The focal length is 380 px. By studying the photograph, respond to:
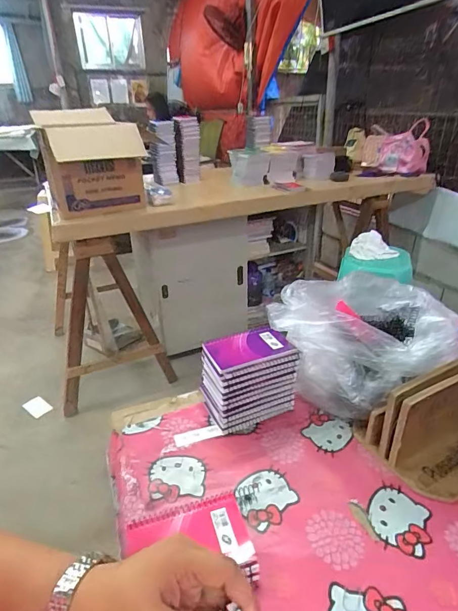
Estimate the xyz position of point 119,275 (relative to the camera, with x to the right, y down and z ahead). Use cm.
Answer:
(-43.5, -11.7, 150.6)

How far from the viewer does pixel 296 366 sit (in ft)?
1.992

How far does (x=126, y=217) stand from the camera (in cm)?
140.4

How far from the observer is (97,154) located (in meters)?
1.187

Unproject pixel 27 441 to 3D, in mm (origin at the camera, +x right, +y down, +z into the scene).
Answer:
(-799, 539, 1508)

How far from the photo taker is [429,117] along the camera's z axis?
1.860 meters

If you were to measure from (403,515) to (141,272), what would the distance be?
173.2cm

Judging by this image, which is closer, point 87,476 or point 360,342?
point 360,342

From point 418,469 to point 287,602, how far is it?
246 mm

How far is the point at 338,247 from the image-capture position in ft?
9.106

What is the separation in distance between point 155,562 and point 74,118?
4.870 ft

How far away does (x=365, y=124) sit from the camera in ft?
7.197

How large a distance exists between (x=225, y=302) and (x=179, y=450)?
1422 mm

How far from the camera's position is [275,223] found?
1943 mm

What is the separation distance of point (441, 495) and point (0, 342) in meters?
2.294

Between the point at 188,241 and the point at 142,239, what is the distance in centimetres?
20.8

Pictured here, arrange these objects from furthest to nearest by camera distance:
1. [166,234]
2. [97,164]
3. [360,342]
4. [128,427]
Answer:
1. [166,234]
2. [97,164]
3. [128,427]
4. [360,342]

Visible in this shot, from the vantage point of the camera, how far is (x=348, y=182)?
1746 millimetres

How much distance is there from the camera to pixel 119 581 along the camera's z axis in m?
0.272

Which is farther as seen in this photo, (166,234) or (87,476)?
(166,234)

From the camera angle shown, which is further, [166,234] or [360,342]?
[166,234]

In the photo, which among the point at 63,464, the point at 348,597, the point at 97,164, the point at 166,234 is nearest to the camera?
the point at 348,597

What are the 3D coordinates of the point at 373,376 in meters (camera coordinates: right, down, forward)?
(0.210, 0.102, 0.552)
